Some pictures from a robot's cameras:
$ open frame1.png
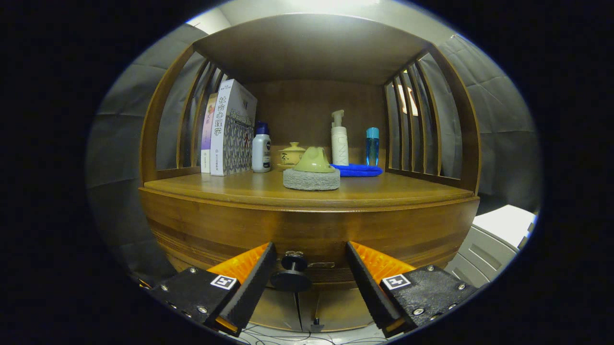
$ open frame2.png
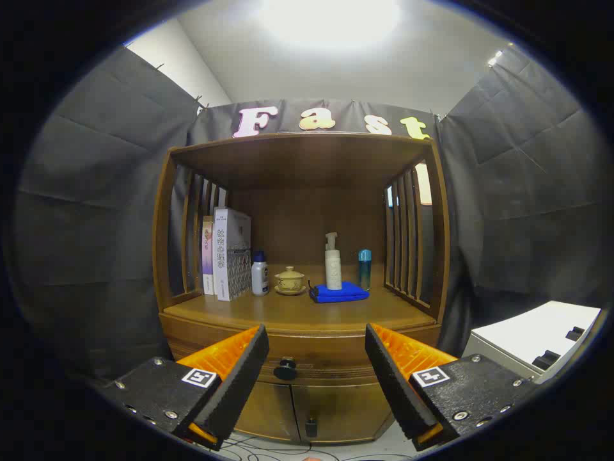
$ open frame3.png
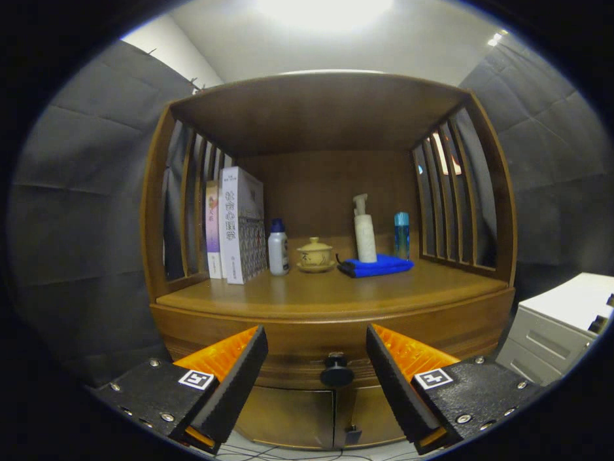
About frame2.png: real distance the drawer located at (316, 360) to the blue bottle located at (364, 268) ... 13 inches
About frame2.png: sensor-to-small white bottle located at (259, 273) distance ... 21 inches
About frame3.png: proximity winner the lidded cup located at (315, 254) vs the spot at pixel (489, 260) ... the lidded cup located at (315, 254)
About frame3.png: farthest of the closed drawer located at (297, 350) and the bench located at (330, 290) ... the bench
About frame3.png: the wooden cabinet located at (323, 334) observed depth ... 9 inches
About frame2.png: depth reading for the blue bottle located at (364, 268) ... 22 inches
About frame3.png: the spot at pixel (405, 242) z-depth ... 18 inches
